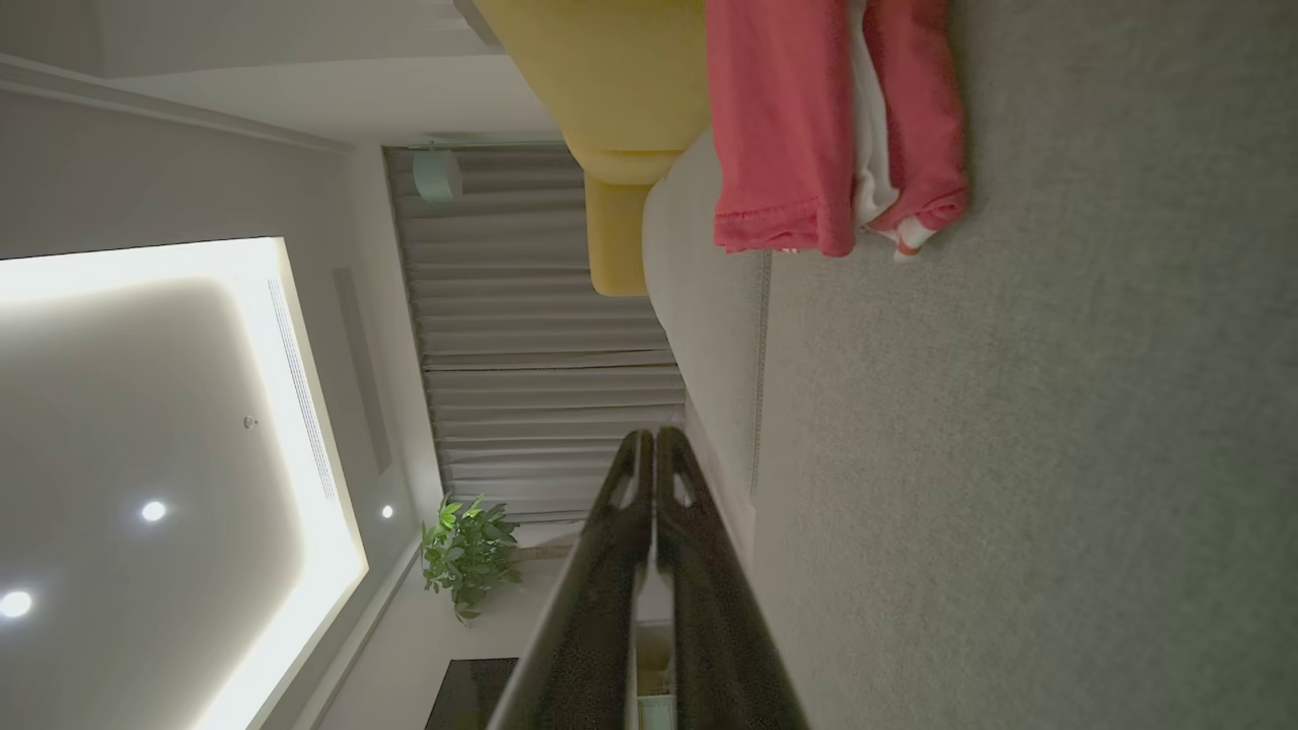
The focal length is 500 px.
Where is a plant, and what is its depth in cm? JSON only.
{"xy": [466, 549], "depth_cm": 337.3}
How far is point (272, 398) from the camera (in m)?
2.798
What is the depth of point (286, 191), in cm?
274.2
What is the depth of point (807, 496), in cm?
29.2
